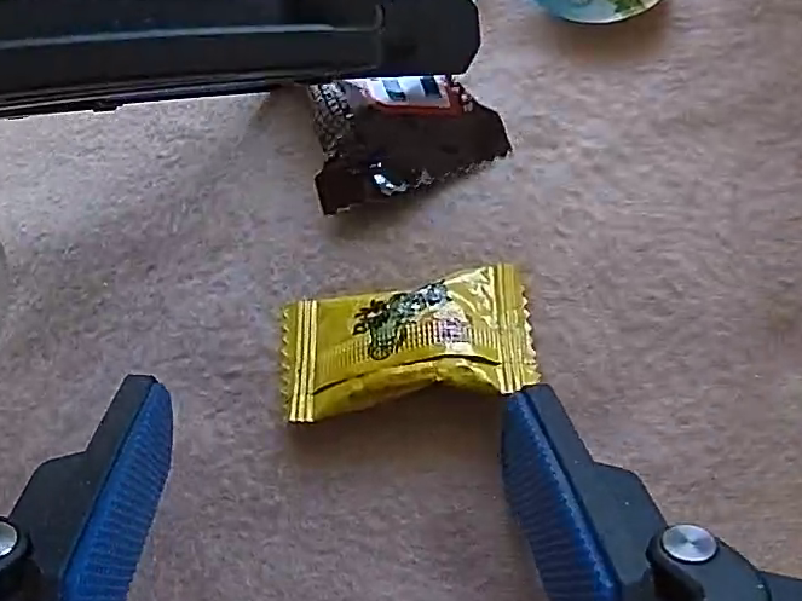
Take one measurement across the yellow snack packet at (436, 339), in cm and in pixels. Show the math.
Physical size ≈ 4.7 cm
Endpoints: (283, 364), (529, 324)
Apparent size = √((529 - 283)² + (364 - 324)²) = 249 px
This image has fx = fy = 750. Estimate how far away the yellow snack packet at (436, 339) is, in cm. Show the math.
Depth = focal length × physical size / apparent size = 750 × 4.7 / 249 = 14.2 cm
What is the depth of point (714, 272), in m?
0.127
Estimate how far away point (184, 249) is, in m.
0.172
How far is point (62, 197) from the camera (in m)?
0.199
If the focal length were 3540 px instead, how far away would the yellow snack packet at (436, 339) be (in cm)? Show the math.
Depth = focal length × physical size / apparent size = 3540 × 4.7 / 249 = 66.8 cm
